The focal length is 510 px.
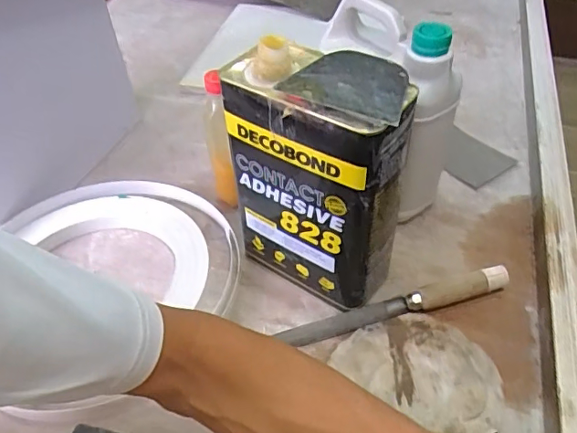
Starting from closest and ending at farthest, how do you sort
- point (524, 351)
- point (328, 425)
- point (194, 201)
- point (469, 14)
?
point (328, 425), point (524, 351), point (194, 201), point (469, 14)

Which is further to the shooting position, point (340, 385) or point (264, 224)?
point (264, 224)

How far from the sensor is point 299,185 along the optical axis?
47.7 cm

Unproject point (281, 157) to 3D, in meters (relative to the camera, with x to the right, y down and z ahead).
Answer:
(-0.006, -0.054, 0.468)

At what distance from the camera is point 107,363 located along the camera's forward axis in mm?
281

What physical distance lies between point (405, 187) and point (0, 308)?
1.515 ft

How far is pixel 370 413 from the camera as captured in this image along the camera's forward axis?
0.336 m

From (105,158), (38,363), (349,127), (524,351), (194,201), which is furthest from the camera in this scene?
(105,158)

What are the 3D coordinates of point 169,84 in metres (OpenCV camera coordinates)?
(-0.213, -0.237, 0.936)

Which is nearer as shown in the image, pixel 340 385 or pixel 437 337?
pixel 340 385

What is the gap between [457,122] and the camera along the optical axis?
0.862 meters

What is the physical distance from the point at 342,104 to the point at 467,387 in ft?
0.975

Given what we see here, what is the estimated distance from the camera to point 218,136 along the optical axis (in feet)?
2.102

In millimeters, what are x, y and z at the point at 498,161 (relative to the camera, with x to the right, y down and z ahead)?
(311, -82, 740)

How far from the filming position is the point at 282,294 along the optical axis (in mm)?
586

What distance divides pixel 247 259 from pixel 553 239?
0.361m

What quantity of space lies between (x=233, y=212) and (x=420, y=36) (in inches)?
12.66

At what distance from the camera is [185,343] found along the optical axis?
331mm

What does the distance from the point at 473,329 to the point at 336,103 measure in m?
0.298

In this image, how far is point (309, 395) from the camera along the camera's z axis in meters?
0.336

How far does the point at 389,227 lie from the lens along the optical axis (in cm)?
51.7
